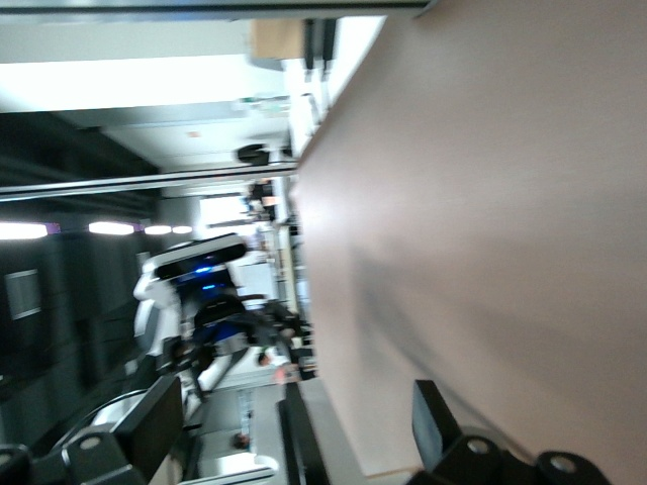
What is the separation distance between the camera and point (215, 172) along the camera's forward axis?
56.79 inches

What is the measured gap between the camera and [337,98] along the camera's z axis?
66.7cm

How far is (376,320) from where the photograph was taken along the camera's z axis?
59.2 centimetres

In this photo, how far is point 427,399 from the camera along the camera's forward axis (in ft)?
0.426

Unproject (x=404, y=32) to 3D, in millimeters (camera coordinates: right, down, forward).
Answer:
(75, -201, 370)

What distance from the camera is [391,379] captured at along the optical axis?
0.546 meters

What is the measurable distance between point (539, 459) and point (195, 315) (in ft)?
1.254

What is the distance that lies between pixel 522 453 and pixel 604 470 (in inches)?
3.36

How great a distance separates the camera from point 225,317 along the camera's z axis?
0.433m

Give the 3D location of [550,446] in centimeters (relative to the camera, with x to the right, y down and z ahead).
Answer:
(13.7, 12.3, 23.6)

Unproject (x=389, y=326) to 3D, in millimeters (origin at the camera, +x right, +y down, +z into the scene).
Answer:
(86, 111, 527)

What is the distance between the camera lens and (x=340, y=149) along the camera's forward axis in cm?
69.7

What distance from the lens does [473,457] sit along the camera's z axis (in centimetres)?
10.0

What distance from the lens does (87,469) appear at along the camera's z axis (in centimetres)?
9.6

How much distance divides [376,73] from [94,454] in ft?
1.484

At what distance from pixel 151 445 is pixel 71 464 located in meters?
0.028
